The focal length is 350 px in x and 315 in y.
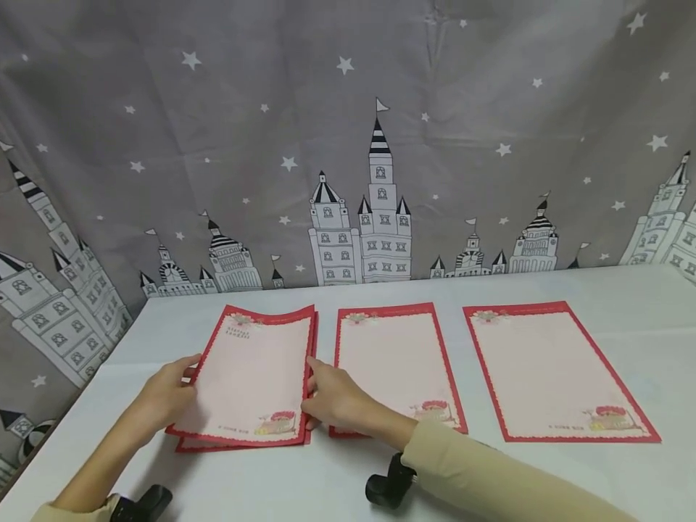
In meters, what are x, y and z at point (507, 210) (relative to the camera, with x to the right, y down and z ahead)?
(0.266, -0.094, 0.582)

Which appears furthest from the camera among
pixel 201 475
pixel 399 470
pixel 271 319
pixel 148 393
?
pixel 271 319

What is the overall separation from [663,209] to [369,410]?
0.625m

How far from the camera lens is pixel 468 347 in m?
0.530

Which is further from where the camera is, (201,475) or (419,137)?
(419,137)

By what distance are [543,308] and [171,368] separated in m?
0.563

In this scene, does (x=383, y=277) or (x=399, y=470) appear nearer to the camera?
(x=399, y=470)

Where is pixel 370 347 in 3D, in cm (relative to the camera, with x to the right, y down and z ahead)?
(3.6, 15.1, 54.9)

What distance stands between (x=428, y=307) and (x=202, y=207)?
43.7 cm

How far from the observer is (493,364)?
500 mm

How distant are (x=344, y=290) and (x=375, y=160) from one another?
28.0 centimetres

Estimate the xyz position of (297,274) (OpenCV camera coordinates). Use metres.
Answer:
(-0.101, 0.031, 0.703)

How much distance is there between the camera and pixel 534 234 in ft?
2.068

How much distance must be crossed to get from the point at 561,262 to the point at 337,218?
0.434 metres

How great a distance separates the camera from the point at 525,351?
0.509m

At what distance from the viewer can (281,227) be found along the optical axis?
64.5 centimetres

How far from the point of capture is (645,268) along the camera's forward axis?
63.4 centimetres

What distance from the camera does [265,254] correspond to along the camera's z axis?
68.2 cm

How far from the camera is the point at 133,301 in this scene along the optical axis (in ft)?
2.281

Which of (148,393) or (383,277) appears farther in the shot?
(383,277)

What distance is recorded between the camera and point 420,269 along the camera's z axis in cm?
67.6

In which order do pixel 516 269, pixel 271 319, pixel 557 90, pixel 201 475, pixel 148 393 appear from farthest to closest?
pixel 516 269 → pixel 271 319 → pixel 557 90 → pixel 201 475 → pixel 148 393

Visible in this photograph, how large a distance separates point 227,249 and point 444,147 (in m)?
0.428
